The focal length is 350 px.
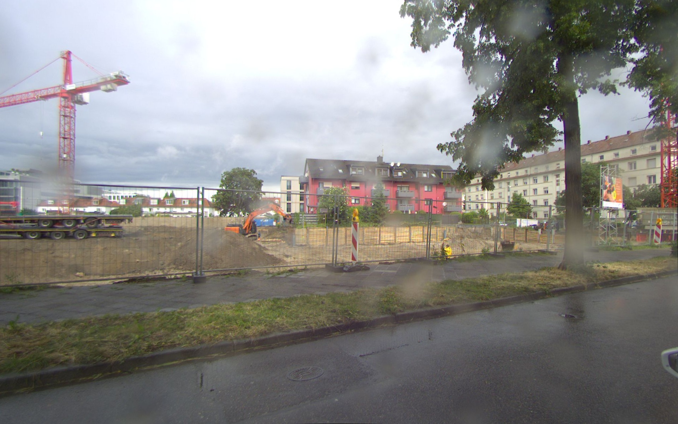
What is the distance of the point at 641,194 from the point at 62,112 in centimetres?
10905

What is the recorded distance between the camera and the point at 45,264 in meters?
23.8

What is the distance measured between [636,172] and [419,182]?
41650mm

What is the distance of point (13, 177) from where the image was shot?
19.8 ft

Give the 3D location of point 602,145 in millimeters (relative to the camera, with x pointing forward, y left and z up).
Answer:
(76846, -57777, 14749)

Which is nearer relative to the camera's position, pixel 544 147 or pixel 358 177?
pixel 544 147

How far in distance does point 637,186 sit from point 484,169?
211ft

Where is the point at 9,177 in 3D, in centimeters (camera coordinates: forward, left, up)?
(605, 578, 62)

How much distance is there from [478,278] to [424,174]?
69.4 metres

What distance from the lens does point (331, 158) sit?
7419 centimetres

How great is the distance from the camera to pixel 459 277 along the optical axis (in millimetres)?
8001

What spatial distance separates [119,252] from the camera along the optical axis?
26456 millimetres

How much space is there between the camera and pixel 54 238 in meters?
25.1

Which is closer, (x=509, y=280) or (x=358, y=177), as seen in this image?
(x=509, y=280)

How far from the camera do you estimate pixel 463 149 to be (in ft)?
31.5

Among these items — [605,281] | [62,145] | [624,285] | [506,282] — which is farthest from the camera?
[62,145]

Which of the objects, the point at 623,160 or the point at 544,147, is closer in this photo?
the point at 544,147

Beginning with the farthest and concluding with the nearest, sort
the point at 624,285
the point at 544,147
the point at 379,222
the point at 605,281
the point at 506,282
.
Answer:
the point at 379,222, the point at 544,147, the point at 605,281, the point at 624,285, the point at 506,282

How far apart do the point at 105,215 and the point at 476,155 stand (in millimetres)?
29190

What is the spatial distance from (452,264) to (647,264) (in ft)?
20.6

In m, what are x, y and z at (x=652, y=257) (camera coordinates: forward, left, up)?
(12.75, -11.40, -1.50)

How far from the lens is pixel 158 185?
726cm

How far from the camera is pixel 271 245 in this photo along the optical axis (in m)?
44.0
